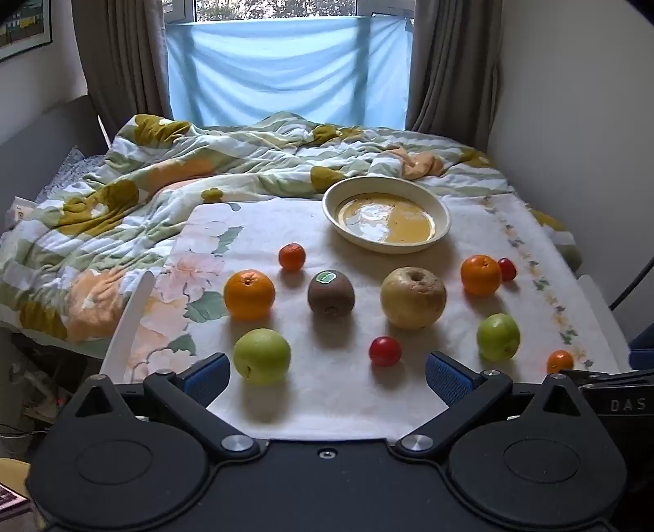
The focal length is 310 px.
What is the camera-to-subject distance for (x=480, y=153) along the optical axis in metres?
1.17

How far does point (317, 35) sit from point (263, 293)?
1511 mm

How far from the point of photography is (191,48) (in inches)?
43.77

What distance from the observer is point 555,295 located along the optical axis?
0.37m

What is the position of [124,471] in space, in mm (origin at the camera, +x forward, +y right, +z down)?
(43, -41, 38)

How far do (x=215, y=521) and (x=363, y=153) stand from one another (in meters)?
1.17

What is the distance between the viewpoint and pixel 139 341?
30.2cm

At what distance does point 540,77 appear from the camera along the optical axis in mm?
776

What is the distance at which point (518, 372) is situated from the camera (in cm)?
28.8

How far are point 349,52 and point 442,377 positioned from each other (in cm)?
165.1

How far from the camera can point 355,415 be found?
263 millimetres

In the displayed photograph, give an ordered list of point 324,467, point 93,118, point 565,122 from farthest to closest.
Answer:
point 93,118, point 565,122, point 324,467

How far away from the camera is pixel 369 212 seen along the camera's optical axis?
47.8cm

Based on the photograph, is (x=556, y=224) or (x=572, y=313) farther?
(x=556, y=224)

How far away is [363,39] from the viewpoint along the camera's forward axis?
1.17 meters

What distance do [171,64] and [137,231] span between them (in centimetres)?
111.3

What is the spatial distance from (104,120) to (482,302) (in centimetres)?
184.7

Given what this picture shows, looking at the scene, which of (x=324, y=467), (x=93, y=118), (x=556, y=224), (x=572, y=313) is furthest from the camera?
(x=93, y=118)

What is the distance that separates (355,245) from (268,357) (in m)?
0.23

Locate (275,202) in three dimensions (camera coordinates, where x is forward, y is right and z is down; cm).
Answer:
(50.6, -8.9, -14.2)

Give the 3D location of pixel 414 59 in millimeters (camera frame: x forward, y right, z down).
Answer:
(1144, 428, -1103)

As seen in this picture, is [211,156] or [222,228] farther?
[211,156]

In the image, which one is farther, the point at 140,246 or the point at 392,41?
the point at 392,41
